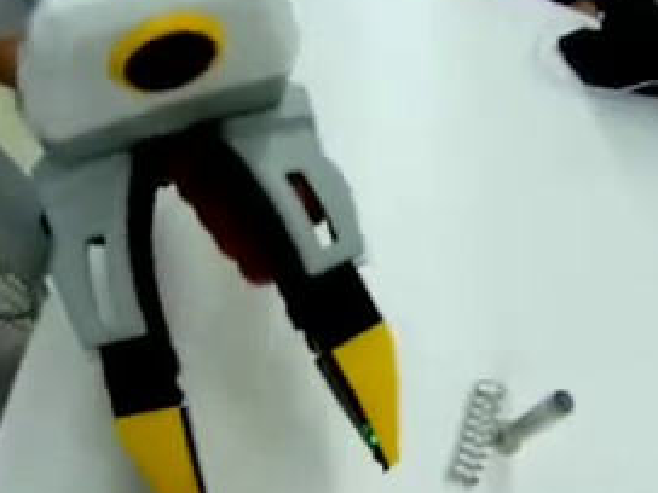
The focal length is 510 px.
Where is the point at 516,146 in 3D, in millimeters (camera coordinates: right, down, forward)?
(140, -79, 362)

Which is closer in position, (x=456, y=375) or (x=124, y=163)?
(x=124, y=163)

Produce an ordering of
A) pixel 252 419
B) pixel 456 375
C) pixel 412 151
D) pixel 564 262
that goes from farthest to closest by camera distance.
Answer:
pixel 412 151, pixel 564 262, pixel 456 375, pixel 252 419

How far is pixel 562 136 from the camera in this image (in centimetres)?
38.1

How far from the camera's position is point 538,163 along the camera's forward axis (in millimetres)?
355

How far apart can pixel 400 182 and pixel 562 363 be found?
0.149 metres

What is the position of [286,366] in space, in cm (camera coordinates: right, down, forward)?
(-2.0, 5.8, 24.1)

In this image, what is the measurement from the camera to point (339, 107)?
36.1 cm

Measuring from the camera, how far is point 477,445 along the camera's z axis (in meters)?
0.225

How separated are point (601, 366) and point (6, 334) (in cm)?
37.7

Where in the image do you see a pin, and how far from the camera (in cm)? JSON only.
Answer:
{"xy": [540, 416], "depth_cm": 19.1}

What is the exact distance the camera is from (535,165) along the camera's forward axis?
354mm

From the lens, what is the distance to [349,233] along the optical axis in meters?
0.160

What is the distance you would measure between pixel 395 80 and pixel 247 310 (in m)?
0.233

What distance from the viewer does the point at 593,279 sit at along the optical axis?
0.976ft

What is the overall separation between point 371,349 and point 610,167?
322 millimetres

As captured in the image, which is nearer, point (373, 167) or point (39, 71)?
point (39, 71)

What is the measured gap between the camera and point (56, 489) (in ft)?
0.626
